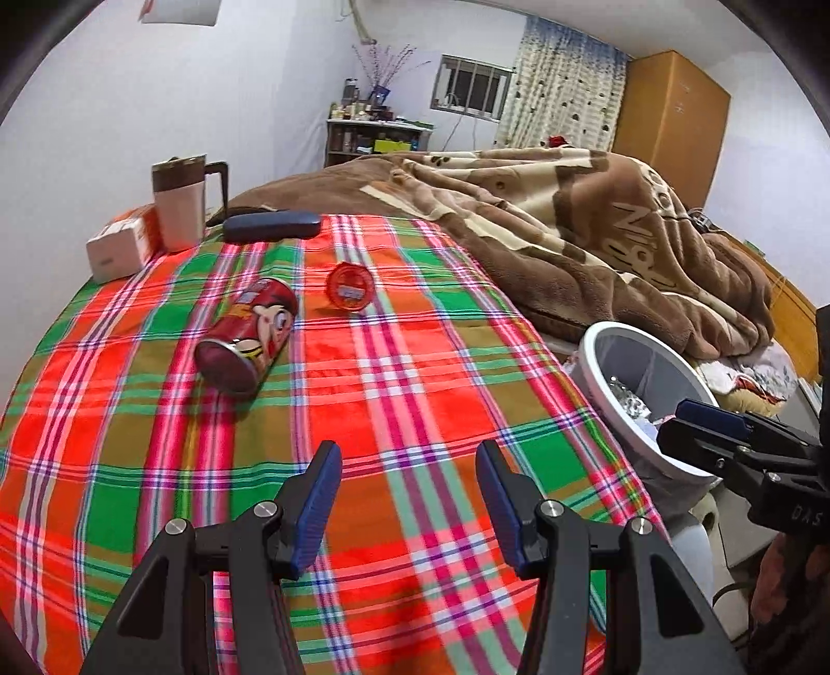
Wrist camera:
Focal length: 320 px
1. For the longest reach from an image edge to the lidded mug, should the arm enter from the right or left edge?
right
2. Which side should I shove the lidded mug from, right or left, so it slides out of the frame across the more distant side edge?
left
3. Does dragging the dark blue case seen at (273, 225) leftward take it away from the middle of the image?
yes
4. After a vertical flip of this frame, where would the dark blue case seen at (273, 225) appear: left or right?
left
